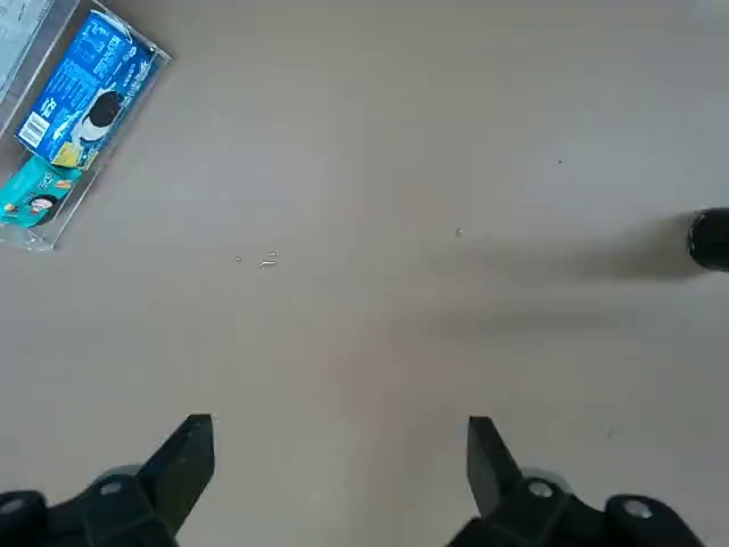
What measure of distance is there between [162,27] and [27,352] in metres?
0.489

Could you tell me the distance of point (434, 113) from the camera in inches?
22.81

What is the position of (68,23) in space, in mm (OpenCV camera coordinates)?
(-359, -310, 530)

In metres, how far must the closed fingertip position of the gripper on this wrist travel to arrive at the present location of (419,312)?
0.468

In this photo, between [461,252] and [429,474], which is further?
[429,474]

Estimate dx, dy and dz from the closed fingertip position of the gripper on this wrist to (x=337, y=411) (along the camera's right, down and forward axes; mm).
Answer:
(-33, 140, 483)

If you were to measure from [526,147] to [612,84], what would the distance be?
135mm

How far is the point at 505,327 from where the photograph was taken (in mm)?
620

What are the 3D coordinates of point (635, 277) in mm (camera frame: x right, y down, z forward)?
(373, -3, 609)

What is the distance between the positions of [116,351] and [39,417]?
0.523 feet

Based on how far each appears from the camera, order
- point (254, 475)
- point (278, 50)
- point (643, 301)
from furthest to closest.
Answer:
1. point (254, 475)
2. point (643, 301)
3. point (278, 50)

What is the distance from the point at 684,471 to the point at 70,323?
36.20 inches

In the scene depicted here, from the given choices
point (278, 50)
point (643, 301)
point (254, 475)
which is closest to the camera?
point (278, 50)

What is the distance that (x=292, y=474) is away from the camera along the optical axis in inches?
25.71

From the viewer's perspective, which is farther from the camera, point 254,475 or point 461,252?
point 254,475

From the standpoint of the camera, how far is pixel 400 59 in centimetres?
57.0

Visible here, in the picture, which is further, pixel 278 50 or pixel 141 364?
pixel 141 364

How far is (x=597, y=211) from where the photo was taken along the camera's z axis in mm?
596

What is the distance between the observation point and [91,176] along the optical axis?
0.590m

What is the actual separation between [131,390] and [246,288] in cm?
22.9

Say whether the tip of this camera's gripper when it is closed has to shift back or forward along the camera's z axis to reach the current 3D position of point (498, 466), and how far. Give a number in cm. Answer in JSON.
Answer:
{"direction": "back", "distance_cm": 4.8}

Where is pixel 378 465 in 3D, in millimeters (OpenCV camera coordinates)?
(18, 274, 650)

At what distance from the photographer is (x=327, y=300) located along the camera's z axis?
615 mm

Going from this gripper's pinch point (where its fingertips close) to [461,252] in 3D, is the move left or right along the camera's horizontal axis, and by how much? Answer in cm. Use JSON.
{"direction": "right", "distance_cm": 13.9}

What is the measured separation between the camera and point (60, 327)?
2.047 feet

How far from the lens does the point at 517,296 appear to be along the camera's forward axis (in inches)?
24.15

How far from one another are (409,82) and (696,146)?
39.2cm
